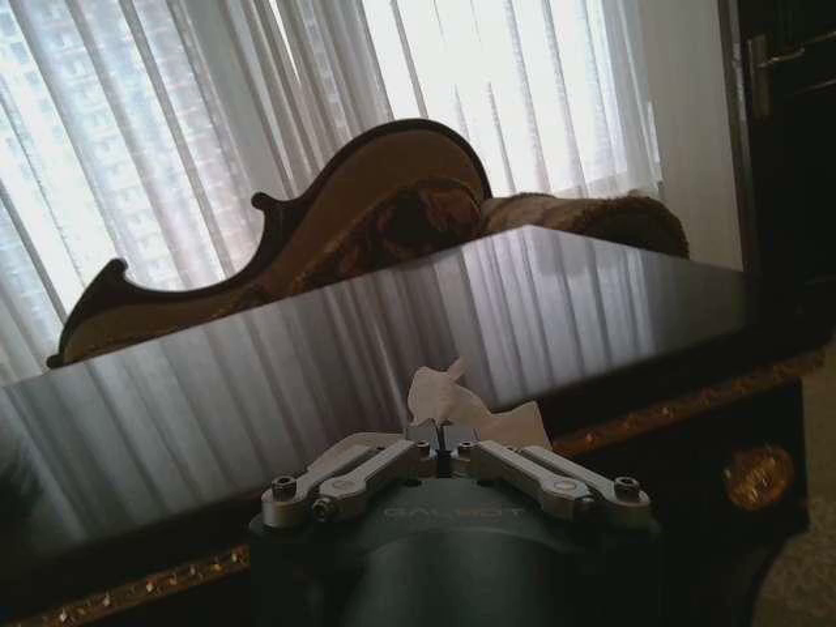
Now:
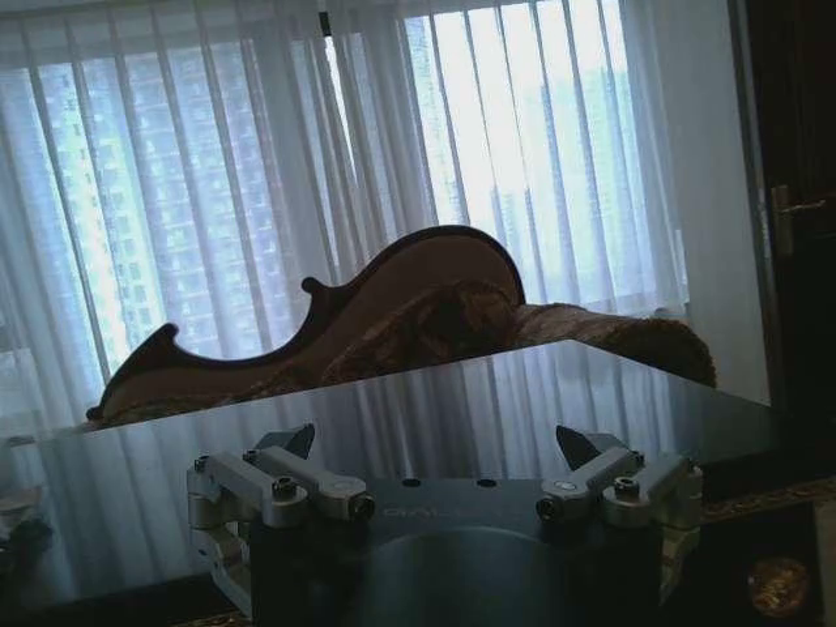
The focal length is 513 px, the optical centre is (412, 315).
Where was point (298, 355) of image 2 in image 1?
[259, 277]
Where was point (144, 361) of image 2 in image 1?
[95, 300]
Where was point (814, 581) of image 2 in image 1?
[797, 465]
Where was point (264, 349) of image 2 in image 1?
[227, 275]
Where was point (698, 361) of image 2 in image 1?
[671, 237]
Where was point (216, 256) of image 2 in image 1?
[158, 181]
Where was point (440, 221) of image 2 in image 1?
[396, 116]
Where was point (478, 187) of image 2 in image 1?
[433, 75]
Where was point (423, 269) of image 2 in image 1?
[380, 171]
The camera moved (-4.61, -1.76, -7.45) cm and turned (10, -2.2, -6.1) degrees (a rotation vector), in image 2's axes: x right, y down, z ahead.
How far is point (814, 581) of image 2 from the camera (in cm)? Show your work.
Same point in image 1: (797, 465)
Lens distortion: small
Without the rotation = (797, 465) rotated by (-10, 2.2, 6.1) degrees = (836, 622)
Disparity in y = 622 − 581 = 41 px
Pixels from centre = 622 − 315 = 307 px
Depth = (focal length × move down − pixels from centre × move ahead) / disparity = (513 × (-1.76) − 307 × (-7.45)) / 41 = (-902.88 − (-2287.15)) / 41 = 1384.27 / 41 = 33.8 cm
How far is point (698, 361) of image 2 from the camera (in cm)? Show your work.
Same point in image 1: (671, 237)
Lens distortion: small
Without the rotation = (671, 237) rotated by (-10, 2.2, 6.1) degrees = (697, 356)
Disparity in y = 356 − 361 = -5 px, too small to triangulate
Depth ≈ 117.4 cm
